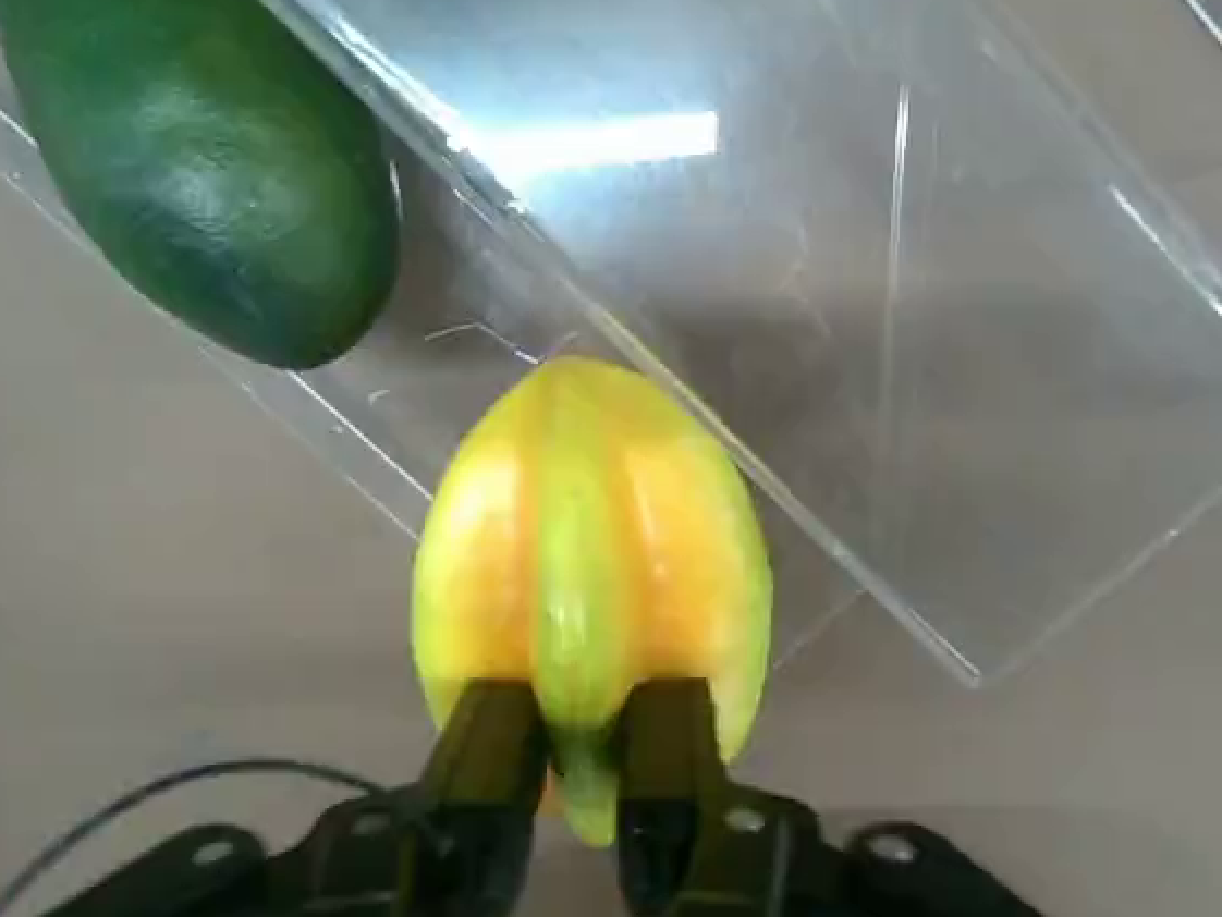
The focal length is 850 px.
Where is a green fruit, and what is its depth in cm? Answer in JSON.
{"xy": [210, 155], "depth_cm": 14.4}
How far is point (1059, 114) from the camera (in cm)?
21.6
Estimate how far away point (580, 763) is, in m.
0.145
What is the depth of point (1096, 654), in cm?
25.4
